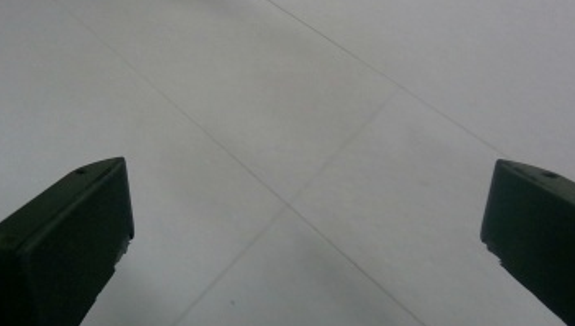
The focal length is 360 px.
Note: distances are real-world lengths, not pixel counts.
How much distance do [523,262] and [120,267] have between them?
0.153 m

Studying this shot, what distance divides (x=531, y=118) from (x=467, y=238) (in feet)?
0.258

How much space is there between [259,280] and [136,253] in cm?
5.8

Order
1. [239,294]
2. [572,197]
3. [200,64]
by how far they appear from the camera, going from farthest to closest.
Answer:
[200,64]
[239,294]
[572,197]

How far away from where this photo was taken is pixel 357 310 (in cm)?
15.5

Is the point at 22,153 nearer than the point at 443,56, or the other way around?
the point at 22,153

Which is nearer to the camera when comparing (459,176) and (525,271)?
(525,271)

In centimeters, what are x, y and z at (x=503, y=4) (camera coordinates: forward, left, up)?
(22.5, -13.6, 10.0)

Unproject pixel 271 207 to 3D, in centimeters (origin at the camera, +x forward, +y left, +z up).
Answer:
(17.2, 0.8, -2.1)

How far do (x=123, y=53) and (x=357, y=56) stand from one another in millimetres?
140

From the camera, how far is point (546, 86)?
201 millimetres

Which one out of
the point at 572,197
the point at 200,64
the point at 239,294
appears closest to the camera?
the point at 572,197

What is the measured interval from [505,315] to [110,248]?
0.520 ft

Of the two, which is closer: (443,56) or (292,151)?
(292,151)

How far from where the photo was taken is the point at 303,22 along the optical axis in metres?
0.219

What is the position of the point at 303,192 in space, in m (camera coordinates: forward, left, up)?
(0.176, -0.008, -0.014)

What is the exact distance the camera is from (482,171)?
0.593 feet

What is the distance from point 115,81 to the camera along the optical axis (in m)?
0.200

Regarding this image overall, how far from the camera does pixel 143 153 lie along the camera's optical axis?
0.183 meters

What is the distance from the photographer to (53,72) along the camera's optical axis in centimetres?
20.2

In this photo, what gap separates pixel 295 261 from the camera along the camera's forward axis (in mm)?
163

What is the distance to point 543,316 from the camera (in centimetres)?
15.5

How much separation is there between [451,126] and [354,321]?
0.110 metres
